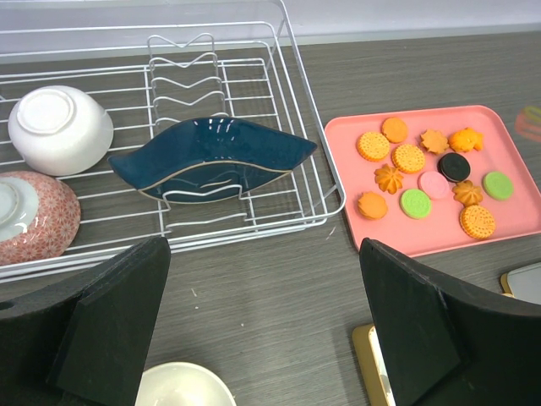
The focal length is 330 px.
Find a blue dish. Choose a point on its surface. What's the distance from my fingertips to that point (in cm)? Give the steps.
Where the fingertips would meet: at (263, 245), depth ≈ 14.9 cm
Blue dish: at (210, 156), depth ≈ 30.2 cm
Ahead = object depth - fingertip depth = 30.2 - 14.9 = 15.3 cm
Right of the fingertips ≈ -5.2 cm
Down from the fingertips ≈ -6.2 cm
Straight-line distance = √(ahead² + right² + down²) = √(15.3² + (-5.2)² + (-6.2)²) = 17.3 cm
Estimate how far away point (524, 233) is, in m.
0.467
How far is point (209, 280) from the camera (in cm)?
39.0
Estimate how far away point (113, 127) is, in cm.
44.0
